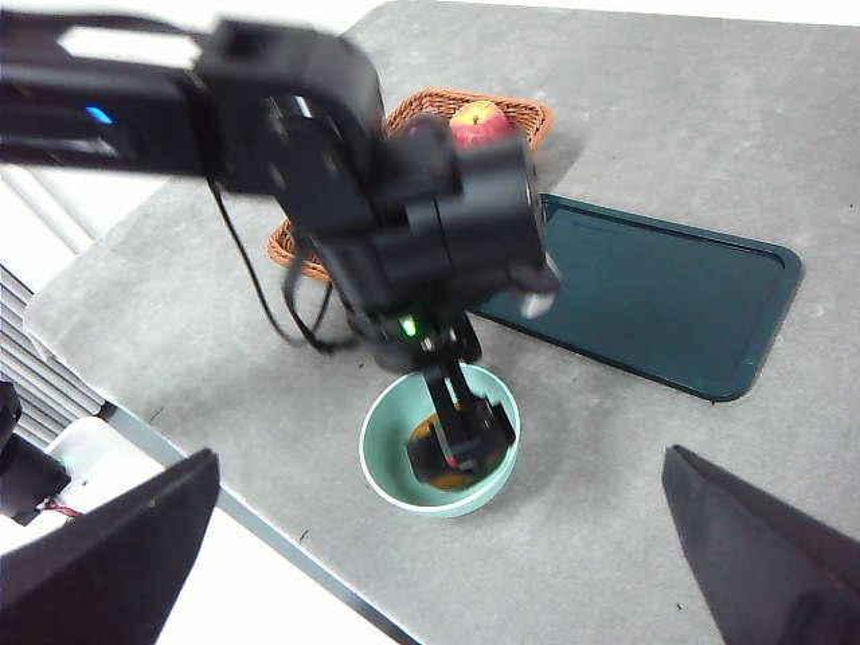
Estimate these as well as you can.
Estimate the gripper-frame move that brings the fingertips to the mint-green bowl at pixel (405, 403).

left by 29mm / down by 163mm / forward by 319mm

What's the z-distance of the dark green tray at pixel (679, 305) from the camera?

roughly 511mm

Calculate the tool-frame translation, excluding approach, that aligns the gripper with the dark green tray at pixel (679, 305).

right by 200mm / down by 101mm

